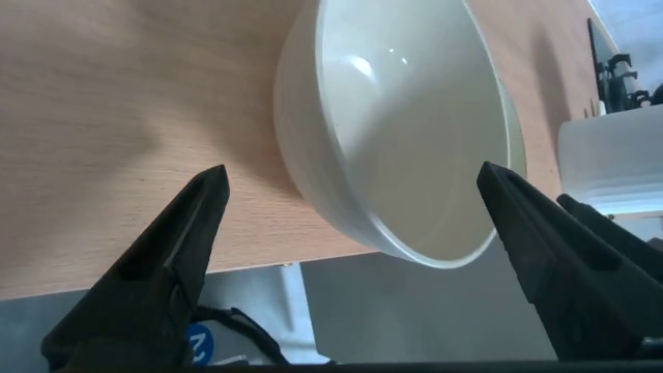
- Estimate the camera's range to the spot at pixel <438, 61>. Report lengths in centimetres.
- 18.9 cm.
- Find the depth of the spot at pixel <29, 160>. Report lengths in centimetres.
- 9.7 cm.
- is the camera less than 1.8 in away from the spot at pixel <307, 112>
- No.
